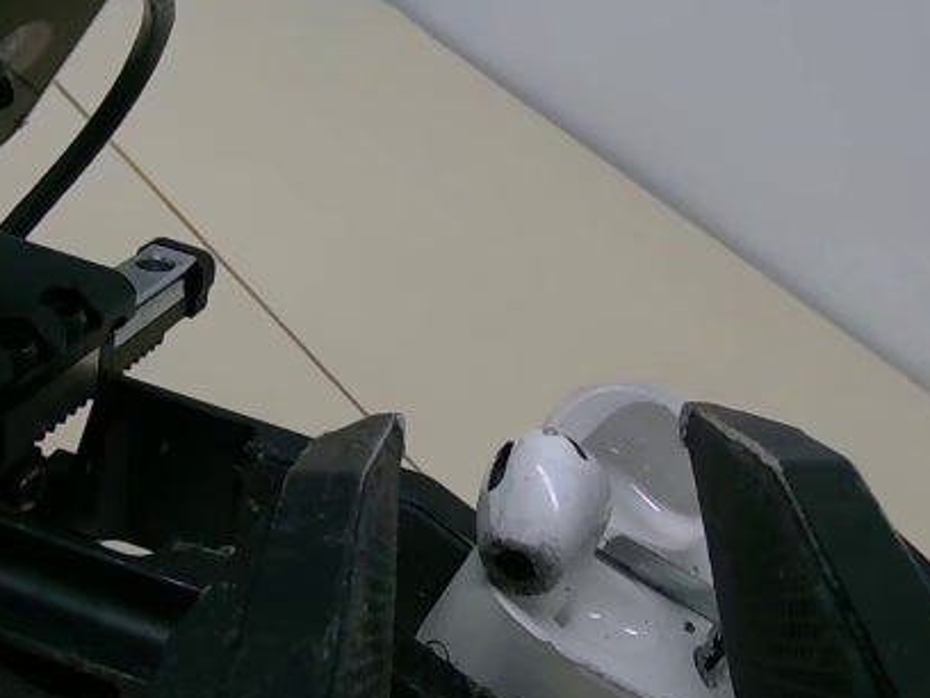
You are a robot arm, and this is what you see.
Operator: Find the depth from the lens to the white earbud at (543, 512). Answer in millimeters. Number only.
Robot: 100
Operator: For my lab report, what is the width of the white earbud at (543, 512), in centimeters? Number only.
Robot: 1.5
